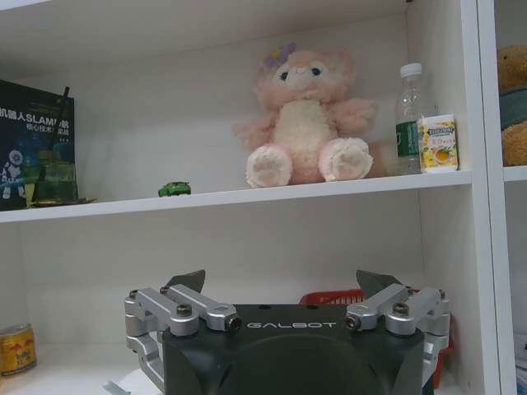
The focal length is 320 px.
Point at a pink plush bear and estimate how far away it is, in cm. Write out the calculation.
Position in the image: (305, 143)
Edges: (260, 119), (376, 109)
Size in the image = sqrt((376 - 260)**2 + (119 - 109)**2) = 116 px
Physical size ~ 20.0 cm
Distance = focal length * physical size / size in the image = 320 * 20.0 / 116 = 55.2 cm
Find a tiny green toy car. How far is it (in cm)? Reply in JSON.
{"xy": [174, 188], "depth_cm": 53.8}
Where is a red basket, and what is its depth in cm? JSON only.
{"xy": [348, 296], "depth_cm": 67.0}
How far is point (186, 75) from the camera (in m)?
0.720
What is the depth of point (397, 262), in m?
0.663
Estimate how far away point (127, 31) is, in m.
0.614
